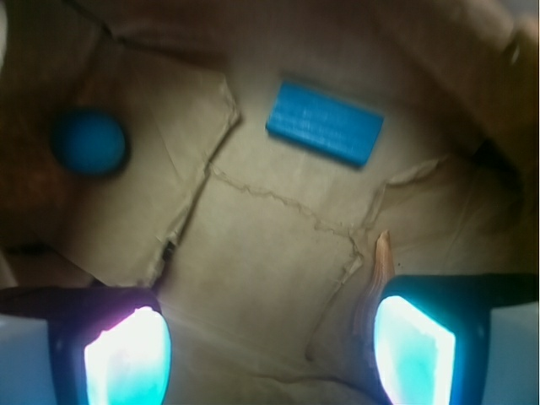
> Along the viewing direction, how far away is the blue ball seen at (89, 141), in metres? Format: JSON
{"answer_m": 0.169}
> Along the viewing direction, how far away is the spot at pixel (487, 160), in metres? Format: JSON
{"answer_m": 0.153}
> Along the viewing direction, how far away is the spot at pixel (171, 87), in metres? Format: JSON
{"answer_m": 0.179}
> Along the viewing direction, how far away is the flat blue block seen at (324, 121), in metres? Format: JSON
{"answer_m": 0.161}
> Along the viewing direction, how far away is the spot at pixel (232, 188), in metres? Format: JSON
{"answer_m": 0.177}
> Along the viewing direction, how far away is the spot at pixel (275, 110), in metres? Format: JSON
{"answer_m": 0.163}
